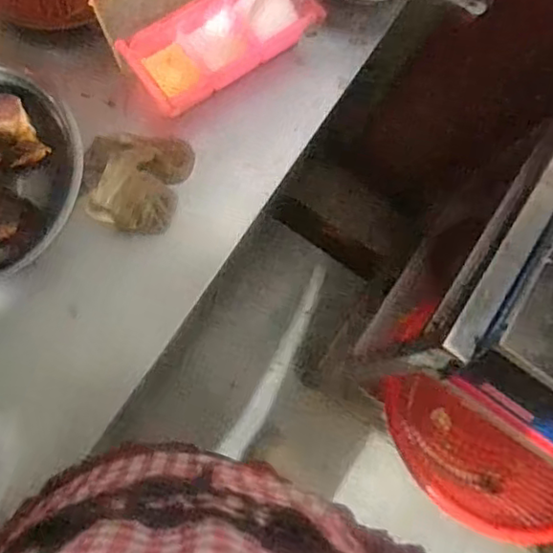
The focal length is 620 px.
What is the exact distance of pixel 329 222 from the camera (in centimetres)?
144.6

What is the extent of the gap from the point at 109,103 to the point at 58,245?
0.174 meters

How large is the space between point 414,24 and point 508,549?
3.439 ft

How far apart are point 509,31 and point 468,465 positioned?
2.183ft

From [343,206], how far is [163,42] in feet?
2.710

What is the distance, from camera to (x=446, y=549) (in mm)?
1445

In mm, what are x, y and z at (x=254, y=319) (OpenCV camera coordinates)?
(-58, 93, 1493)

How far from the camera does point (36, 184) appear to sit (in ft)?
2.058

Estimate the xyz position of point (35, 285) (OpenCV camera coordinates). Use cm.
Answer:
(-24.2, 1.1, 60.7)

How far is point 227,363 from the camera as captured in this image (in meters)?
1.464

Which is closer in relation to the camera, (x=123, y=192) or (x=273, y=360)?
(x=123, y=192)

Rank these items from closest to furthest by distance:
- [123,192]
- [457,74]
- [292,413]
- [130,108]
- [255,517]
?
[255,517] → [123,192] → [130,108] → [457,74] → [292,413]

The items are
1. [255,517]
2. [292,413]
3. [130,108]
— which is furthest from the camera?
[292,413]

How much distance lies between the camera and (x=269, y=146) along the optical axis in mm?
679

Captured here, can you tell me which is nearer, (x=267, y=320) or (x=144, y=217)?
(x=144, y=217)

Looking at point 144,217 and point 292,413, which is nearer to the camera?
point 144,217

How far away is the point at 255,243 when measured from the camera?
1.476m

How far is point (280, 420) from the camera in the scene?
1.452 m

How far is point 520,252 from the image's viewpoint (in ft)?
2.370

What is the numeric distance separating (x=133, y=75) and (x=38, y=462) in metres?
0.404

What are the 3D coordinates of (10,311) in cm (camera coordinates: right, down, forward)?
(-26.6, 3.7, 60.2)

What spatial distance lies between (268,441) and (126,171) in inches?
37.50

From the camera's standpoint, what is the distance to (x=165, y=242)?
0.628 metres
